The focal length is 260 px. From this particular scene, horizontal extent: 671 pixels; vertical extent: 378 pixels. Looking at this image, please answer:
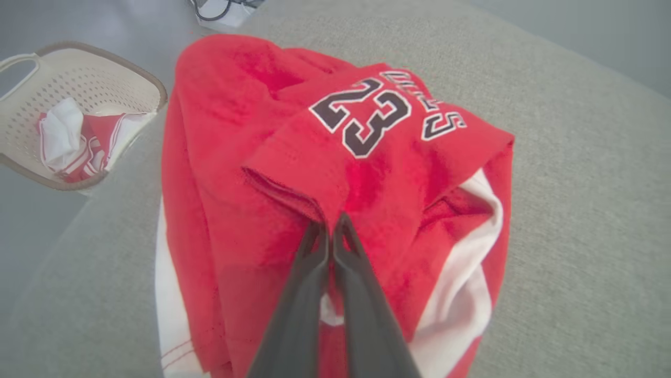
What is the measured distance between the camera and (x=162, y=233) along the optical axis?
12.7cm

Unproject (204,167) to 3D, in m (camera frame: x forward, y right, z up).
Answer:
(0.111, -0.056, 0.014)

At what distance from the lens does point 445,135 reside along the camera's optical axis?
0.116m

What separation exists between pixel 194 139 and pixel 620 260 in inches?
10.08

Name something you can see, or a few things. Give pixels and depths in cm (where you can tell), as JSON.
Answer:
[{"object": "cream laundry basket", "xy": [152, 83]}, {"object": "garment", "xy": [236, 158], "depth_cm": 11.1}]

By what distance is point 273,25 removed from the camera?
0.222 meters

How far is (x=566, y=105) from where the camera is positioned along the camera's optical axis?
0.691 ft

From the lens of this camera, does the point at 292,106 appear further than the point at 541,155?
No

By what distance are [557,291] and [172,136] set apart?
225mm

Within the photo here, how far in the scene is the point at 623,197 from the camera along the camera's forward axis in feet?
0.577

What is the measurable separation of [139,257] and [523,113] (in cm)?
27.4

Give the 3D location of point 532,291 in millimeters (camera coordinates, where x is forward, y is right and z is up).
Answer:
(140, 110, -51)

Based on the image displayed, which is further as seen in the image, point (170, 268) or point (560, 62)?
point (560, 62)

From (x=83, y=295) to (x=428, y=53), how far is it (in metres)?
0.284

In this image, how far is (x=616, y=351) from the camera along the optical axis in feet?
0.434

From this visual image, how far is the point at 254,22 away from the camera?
0.735 ft

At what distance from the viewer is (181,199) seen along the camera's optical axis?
12.0cm
